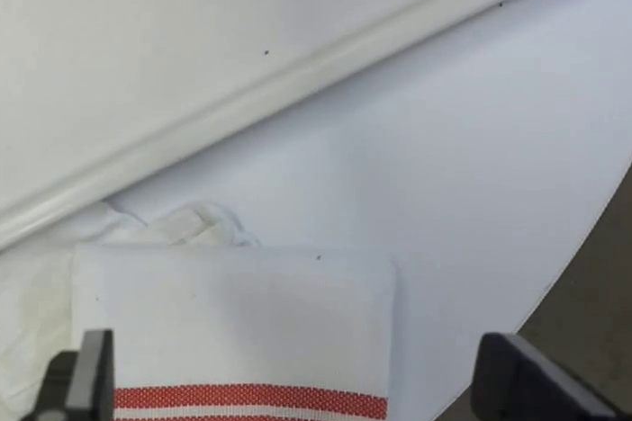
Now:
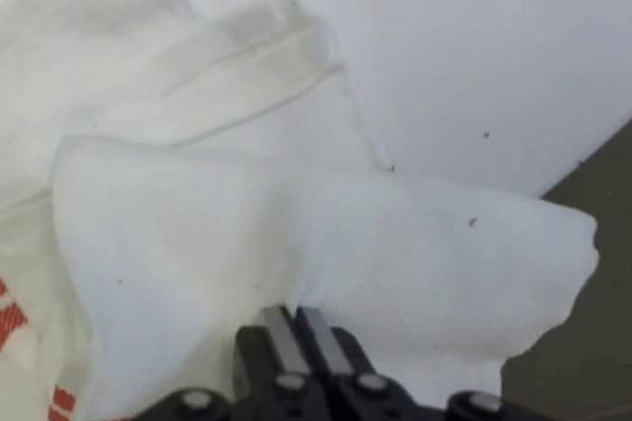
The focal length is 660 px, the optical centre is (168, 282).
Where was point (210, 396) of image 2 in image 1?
on the gripper
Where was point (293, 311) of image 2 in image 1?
moved
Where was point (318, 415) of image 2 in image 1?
on the gripper
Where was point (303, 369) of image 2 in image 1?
on the gripper
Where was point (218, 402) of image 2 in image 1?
on the gripper
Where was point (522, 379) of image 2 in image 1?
out of view
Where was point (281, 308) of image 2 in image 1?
moved
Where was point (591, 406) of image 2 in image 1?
out of view
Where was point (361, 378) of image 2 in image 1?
on the gripper
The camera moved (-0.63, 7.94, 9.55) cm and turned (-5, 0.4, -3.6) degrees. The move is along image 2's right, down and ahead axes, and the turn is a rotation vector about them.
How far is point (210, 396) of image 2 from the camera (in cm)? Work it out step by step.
Match in image 1: it moves with the camera, so can't triangulate
Depth by eye ≈ 12.1 cm
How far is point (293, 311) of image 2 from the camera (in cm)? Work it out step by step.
Match in image 1: it moved, so can't triangulate
Depth by eye ≈ 16.5 cm
